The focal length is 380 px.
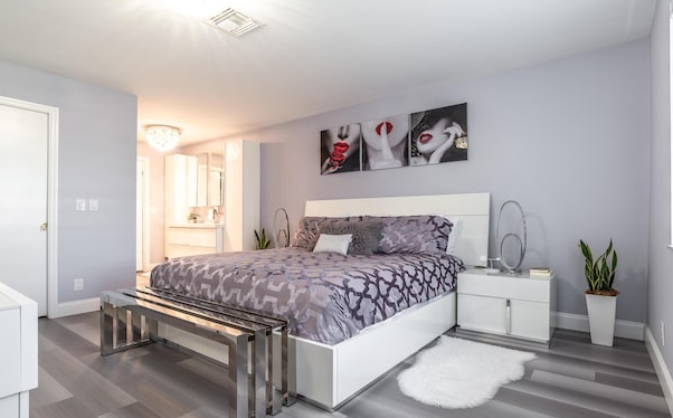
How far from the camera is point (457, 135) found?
387cm

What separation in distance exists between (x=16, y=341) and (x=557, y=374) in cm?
270

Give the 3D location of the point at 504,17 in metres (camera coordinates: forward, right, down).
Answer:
(2.68, 1.19, -1.35)

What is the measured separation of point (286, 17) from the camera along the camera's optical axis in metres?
2.64

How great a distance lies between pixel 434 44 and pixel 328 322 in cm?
239

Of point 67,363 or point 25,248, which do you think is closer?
point 67,363

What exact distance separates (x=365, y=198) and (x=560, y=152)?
2.05 meters

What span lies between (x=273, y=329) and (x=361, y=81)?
109 inches

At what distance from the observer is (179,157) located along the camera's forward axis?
6.89 metres

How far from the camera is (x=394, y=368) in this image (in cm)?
245

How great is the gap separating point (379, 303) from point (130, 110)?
3734 millimetres

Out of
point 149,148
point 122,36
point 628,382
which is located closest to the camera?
point 628,382

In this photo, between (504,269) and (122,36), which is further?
(504,269)

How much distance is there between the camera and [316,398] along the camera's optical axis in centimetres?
194

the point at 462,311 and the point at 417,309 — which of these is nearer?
the point at 417,309

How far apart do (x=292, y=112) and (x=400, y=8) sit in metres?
2.62

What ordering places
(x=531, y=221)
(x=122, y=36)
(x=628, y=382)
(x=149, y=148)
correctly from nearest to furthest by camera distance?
(x=628, y=382), (x=122, y=36), (x=531, y=221), (x=149, y=148)

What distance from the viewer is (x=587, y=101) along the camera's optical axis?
3.24 metres

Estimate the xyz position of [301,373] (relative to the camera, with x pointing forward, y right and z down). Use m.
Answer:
(2.01, -0.19, 0.88)

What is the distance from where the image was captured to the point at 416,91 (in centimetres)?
417

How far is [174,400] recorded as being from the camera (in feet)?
6.63

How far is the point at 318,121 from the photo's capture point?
16.6ft

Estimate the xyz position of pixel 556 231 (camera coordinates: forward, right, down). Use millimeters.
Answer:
(3369, 1947, 203)
